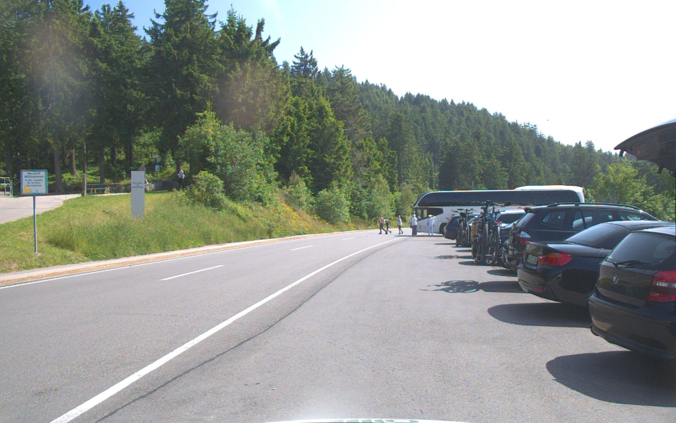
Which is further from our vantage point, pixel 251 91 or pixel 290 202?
pixel 290 202

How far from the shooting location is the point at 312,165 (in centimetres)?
7226

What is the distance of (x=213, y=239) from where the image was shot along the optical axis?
3316cm

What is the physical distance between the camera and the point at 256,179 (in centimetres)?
4995

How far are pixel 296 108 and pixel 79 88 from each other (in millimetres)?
29071

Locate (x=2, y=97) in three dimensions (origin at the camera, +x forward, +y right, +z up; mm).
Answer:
(53435, -32050, 9935)

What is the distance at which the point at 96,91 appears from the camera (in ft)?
185

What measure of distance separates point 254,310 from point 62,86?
51.7 metres

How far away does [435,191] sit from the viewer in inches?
1779

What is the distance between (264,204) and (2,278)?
113 feet

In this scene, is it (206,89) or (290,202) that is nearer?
(206,89)

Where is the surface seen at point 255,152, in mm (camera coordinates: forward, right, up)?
(45443, -7039, 4195)

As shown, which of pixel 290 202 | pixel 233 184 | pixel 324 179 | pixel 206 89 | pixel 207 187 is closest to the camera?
pixel 207 187

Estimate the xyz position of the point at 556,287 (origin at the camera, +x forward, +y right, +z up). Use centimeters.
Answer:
(791, 296, -104)

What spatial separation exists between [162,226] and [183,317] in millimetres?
20618

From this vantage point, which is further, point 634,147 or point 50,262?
point 50,262

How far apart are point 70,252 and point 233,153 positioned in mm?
22250

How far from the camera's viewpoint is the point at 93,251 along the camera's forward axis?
70.8 feet

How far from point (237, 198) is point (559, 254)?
38803 mm

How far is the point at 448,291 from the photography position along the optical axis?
10689 mm

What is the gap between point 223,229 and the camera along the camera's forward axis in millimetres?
35205

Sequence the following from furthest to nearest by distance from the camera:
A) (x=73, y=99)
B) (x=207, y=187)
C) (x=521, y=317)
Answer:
(x=73, y=99) → (x=207, y=187) → (x=521, y=317)

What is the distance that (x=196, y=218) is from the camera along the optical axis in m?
33.6
